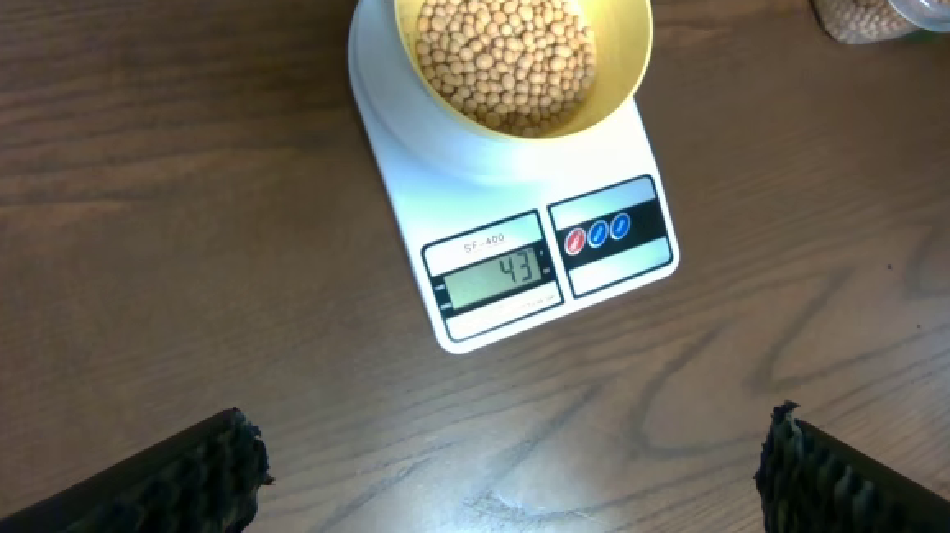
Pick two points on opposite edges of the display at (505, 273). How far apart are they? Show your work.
Real size ~ 5.0 cm
Opposite edges: (451, 293), (537, 262)
Apparent size = sqrt((537 - 451)**2 + (293 - 262)**2) = 91 px
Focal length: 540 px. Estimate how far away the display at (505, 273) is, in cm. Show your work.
Depth = focal length * real size / apparent size = 540 * 5.0 / 91 = 29.7 cm
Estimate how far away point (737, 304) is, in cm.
34.3
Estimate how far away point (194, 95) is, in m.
0.28
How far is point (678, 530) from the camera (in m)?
0.32
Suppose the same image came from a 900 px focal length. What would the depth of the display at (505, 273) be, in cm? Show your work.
Depth = focal length * real size / apparent size = 900 * 5.0 / 91 = 49.5 cm
